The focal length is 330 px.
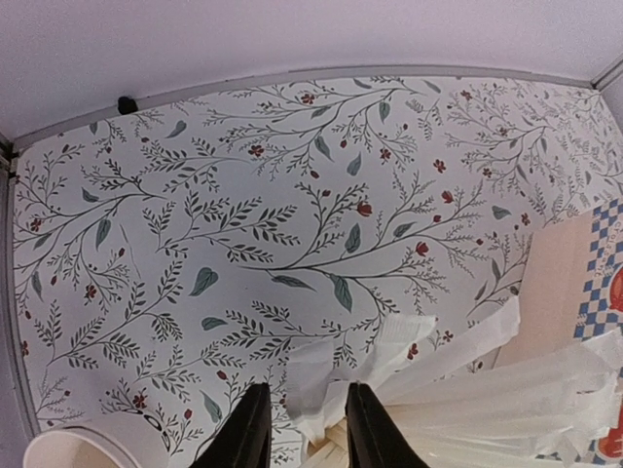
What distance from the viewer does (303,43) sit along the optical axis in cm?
35.1

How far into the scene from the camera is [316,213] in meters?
0.328

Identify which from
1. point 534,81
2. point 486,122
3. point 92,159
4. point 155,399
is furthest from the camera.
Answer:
point 534,81

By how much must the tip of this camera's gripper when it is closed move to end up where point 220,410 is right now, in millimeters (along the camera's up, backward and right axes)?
(-111, -167, -80)

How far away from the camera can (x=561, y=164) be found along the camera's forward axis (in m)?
0.418

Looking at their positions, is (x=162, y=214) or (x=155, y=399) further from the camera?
(x=162, y=214)

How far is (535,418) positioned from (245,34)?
0.391m

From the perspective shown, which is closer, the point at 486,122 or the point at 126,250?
the point at 126,250

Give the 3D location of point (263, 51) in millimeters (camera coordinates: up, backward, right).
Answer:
(207, -347, -53)

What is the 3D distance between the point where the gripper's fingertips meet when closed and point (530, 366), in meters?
0.086

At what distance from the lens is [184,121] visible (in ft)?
1.102

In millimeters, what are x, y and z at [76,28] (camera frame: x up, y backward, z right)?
(193, -224, -223)

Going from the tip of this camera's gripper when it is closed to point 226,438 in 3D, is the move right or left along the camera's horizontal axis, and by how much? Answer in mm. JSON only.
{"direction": "left", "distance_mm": 19}

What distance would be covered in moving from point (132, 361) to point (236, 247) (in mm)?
148

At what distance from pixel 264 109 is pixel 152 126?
0.128 metres

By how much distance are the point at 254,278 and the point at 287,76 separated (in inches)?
9.51

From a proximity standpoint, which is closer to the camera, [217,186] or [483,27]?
[217,186]

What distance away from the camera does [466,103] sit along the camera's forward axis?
0.411 m

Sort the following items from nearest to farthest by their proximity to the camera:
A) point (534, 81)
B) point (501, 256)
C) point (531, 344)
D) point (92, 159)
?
point (531, 344) → point (92, 159) → point (501, 256) → point (534, 81)

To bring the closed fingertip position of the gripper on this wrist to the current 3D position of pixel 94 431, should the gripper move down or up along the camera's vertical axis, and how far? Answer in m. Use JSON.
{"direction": "down", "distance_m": 0.070}

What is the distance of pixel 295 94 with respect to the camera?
1.204ft

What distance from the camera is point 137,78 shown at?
321mm

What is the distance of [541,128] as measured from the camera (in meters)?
0.433

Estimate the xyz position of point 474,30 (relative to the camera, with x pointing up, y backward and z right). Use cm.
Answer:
(28.1, -37.2, 23.5)

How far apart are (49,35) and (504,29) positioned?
0.577 meters

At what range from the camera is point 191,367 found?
26.8 cm

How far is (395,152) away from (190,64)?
0.257m
